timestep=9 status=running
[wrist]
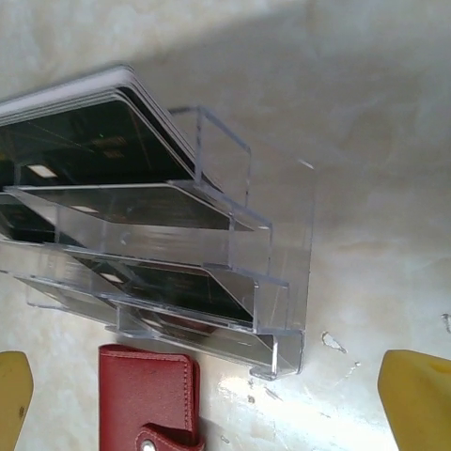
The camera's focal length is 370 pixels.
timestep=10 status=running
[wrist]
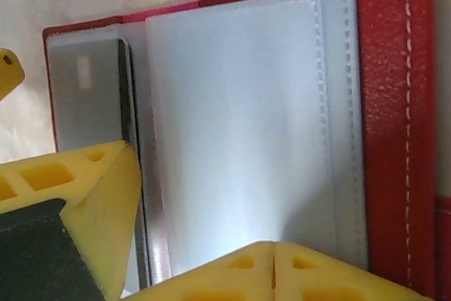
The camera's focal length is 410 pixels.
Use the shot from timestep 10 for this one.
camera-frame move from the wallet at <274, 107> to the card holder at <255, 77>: 0.4 centimeters to the left, 0.7 centimeters up and 0.2 centimeters forward
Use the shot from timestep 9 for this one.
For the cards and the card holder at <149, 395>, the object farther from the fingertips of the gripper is the card holder.
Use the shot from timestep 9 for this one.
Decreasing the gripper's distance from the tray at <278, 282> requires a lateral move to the right.
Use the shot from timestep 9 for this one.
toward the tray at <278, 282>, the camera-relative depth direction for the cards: farther
